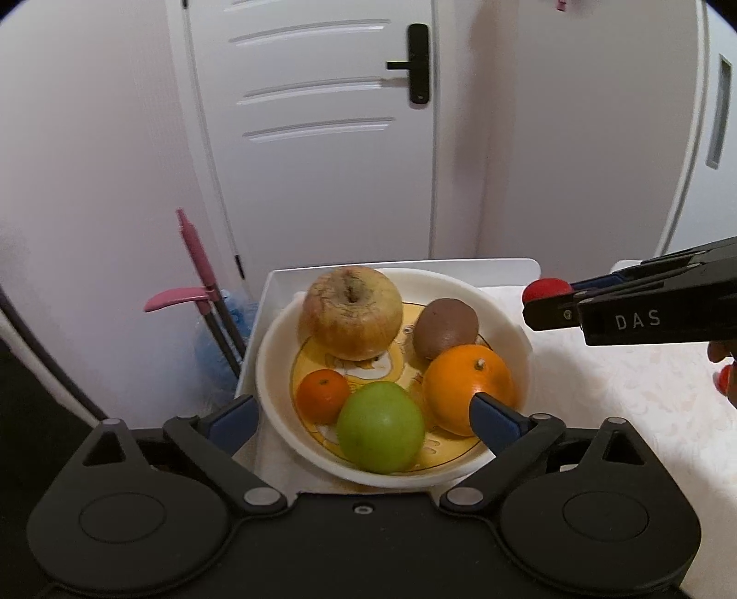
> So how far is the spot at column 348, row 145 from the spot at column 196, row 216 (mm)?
568 mm
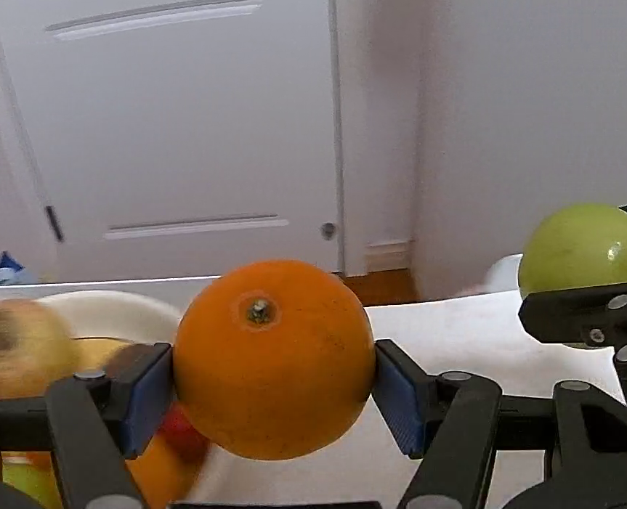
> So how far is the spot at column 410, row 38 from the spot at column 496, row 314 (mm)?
909 mm
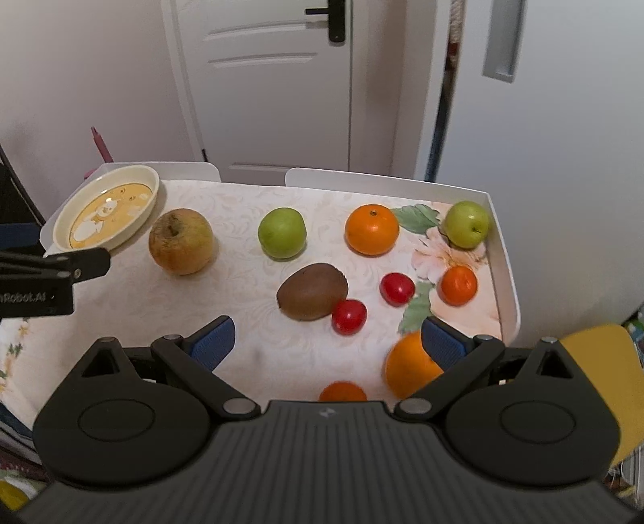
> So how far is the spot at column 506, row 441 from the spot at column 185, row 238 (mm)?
299 mm
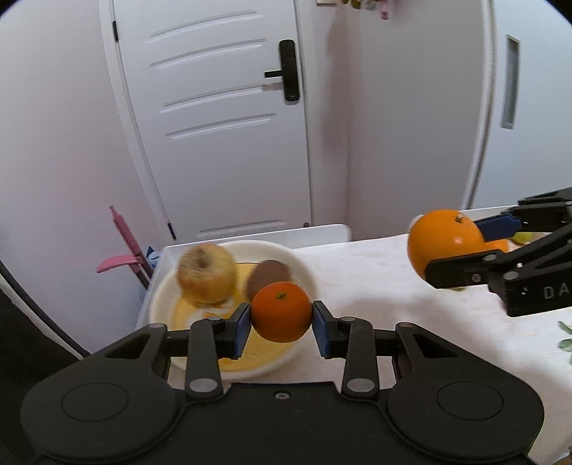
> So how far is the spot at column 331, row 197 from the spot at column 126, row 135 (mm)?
1063 mm
